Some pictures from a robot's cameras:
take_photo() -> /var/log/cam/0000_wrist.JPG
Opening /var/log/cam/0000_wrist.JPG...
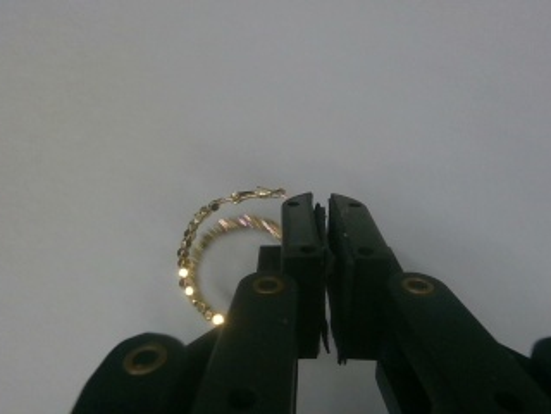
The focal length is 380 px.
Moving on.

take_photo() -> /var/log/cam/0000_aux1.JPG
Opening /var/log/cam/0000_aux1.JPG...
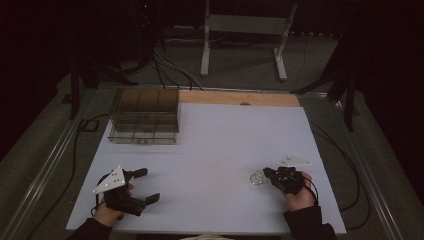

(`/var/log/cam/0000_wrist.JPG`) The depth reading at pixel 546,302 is 0.13 m.
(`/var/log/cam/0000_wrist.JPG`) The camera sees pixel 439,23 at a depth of 0.21 m.
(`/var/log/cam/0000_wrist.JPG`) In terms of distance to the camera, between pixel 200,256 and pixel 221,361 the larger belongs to pixel 200,256.
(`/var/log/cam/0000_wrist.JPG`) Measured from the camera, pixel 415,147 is 0.17 m away.
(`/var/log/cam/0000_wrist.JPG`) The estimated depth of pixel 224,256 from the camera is 0.15 m.
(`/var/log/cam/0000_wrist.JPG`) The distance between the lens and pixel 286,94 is 0.19 m.
